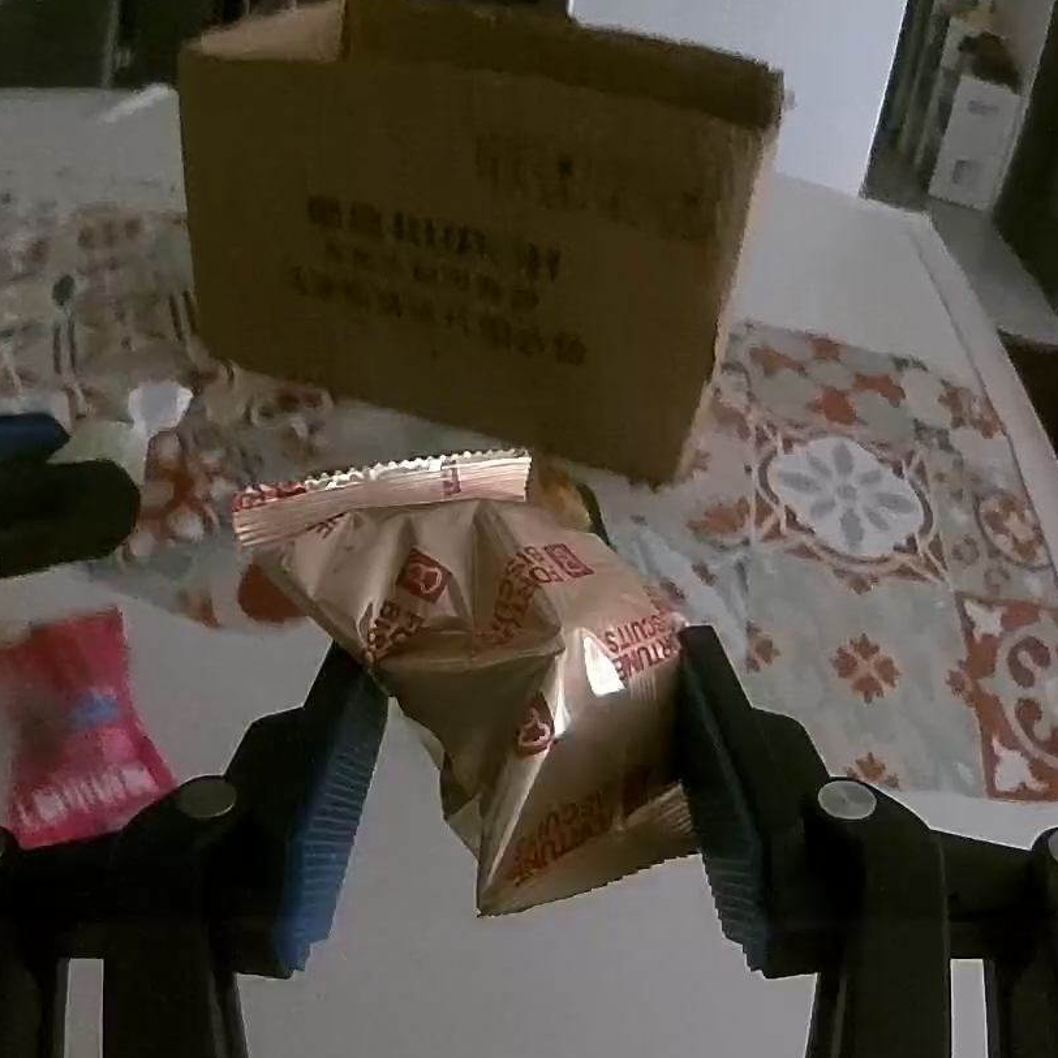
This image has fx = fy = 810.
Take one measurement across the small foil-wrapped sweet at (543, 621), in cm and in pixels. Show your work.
True span ≈ 3.5 cm
Opposite edges: (403, 712), (627, 567)
Span in the image = √((627 − 403)² + (712 − 567)²) = 267 px
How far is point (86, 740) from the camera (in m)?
0.183
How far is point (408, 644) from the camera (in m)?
0.101
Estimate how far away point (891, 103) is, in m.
3.237
